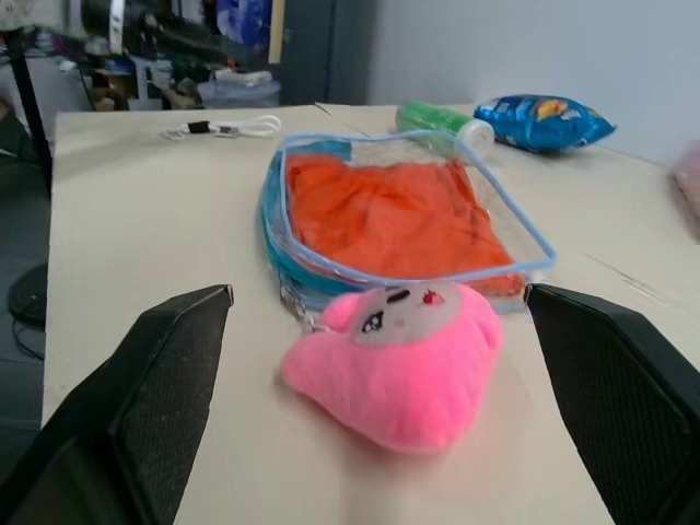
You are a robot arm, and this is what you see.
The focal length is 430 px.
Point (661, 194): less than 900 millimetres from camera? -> Yes.
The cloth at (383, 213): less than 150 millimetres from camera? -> No.
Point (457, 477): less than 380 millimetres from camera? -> Yes.
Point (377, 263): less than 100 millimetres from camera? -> No.
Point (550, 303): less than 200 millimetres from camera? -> Yes.
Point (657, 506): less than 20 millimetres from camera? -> No.
